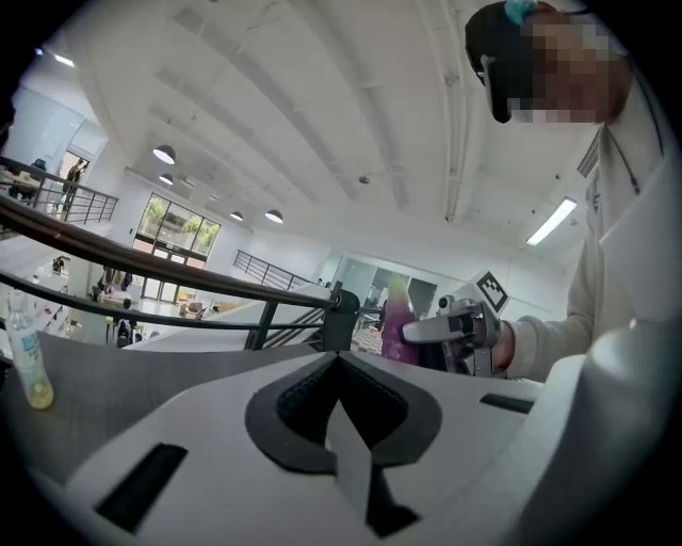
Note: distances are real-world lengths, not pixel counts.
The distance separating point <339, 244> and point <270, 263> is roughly ten feet.
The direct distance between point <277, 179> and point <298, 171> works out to three feet.
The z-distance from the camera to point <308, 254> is seventeen feet.
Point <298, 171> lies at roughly thirteen feet from the camera.
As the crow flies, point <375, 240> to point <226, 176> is nineteen feet.
